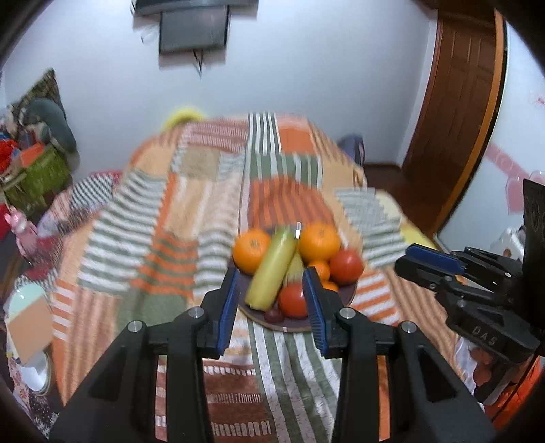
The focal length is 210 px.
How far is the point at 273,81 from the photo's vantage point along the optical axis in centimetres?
114.8

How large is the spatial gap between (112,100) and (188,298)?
4.447 ft

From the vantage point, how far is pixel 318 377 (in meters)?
0.19

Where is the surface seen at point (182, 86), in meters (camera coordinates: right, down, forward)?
(-0.549, -0.805, 0.990)

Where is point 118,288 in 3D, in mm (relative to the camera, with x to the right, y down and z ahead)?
(-243, 108, 250)

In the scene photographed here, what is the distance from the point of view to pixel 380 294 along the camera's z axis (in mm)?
277

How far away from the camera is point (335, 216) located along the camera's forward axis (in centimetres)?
40.9

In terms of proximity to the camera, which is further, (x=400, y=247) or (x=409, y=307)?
(x=400, y=247)

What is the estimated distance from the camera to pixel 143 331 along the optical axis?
0.198ft

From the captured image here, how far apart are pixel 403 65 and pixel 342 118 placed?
2.835 feet

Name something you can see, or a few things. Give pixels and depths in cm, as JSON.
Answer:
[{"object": "small dark fruit", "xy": [273, 316], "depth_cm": 23.4}, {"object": "dark plate", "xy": [350, 293], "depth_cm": 26.6}, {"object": "long yellow-green stalk", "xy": [270, 269], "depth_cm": 25.2}]

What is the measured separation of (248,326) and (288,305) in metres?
0.06

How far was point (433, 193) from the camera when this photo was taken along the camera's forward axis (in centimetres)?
158.8

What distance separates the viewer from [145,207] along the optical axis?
14.48 inches

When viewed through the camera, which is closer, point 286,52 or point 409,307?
point 409,307

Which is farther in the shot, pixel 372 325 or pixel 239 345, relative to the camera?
pixel 239 345

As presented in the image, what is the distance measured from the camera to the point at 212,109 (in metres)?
1.16

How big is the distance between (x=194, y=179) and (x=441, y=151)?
2.06 meters
